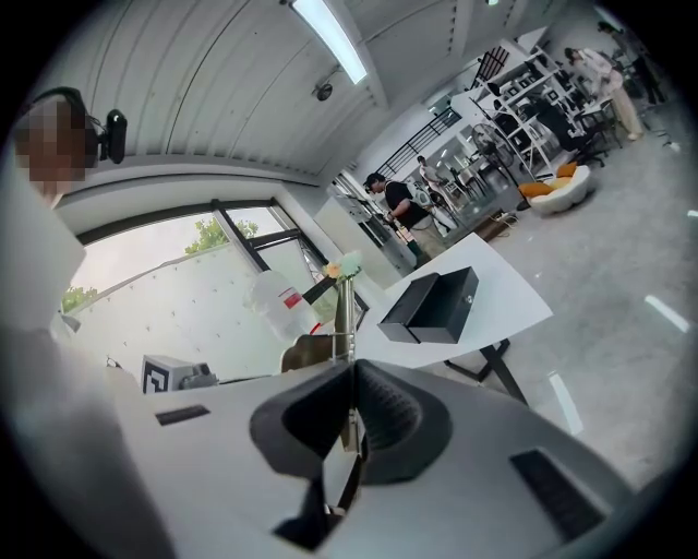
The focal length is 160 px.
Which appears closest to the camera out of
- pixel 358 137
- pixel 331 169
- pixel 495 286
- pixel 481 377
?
pixel 495 286

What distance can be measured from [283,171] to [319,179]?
1.048 m

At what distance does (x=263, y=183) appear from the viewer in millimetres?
1828

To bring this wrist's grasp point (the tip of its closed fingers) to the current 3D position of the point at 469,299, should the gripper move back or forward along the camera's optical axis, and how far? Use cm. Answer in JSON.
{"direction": "forward", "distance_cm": 26.9}

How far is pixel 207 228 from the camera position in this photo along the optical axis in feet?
4.301

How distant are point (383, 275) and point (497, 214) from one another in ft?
7.039

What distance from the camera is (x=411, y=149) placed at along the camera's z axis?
5.789m

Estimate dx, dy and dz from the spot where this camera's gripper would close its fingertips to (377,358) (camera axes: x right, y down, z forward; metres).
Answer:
(0.086, 0.211, 0.403)

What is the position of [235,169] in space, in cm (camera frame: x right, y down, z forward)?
(-136.2, -125.0, 143.7)

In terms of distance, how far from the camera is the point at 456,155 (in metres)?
5.130

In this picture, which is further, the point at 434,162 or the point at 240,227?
the point at 434,162

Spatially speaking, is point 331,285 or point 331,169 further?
point 331,169

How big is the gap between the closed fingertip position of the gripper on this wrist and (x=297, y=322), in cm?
84.0

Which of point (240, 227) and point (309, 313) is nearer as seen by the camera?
point (309, 313)

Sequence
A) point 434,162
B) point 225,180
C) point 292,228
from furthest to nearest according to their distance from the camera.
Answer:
1. point 434,162
2. point 292,228
3. point 225,180

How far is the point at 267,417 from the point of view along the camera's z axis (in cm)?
5.0

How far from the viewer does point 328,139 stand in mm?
2265

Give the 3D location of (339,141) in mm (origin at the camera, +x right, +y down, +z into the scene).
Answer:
(-258, -2492, 2469)

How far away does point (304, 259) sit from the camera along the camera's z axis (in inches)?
86.41

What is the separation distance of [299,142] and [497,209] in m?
3.305

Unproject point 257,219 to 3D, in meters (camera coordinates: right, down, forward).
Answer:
(-1.289, -0.791, 1.959)

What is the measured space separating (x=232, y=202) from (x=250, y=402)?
7.823ft

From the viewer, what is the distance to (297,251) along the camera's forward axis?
2145 millimetres

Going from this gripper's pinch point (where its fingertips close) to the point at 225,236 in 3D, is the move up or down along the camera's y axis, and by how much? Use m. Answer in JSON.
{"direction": "up", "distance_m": 0.496}

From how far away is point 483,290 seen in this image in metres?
0.388

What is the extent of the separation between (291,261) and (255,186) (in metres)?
1.103

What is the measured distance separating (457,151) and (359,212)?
21.640 feet
